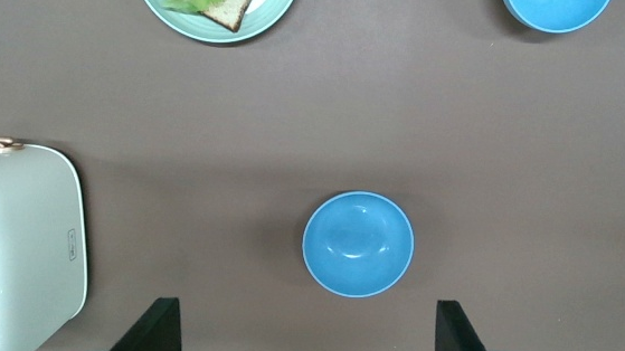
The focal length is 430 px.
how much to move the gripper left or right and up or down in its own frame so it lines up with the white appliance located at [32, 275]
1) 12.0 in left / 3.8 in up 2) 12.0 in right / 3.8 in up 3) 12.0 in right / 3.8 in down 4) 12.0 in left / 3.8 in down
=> 4
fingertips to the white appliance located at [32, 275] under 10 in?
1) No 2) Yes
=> 1
